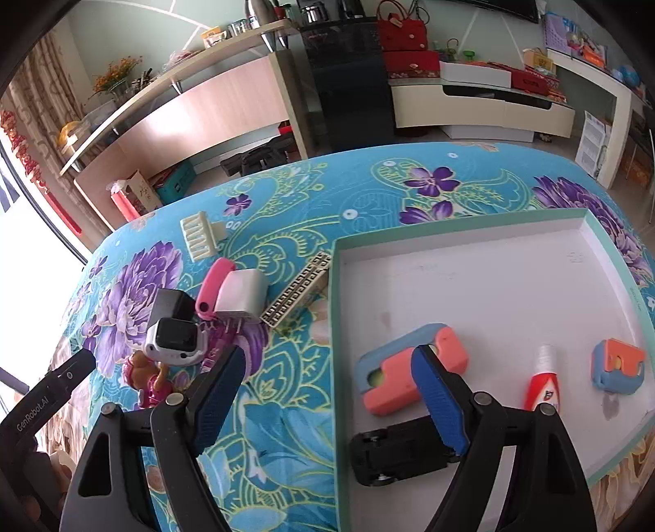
Tell me the distance from the viewpoint to pixel (x=443, y=357). Use cm.

13.5

What is the depth value of pixel (x=248, y=305)? Use cm.

19.8

How far back from pixel (x=313, y=247) is pixel (x=172, y=232) along the optical axis? Use cm.

8.5

Find how much deeper pixel (x=150, y=296) is than pixel (x=501, y=389) in this image. Use cm.

13.8

What's the distance between pixel (x=150, y=296) and pixel (x=501, y=389)? Use cm.

37.6

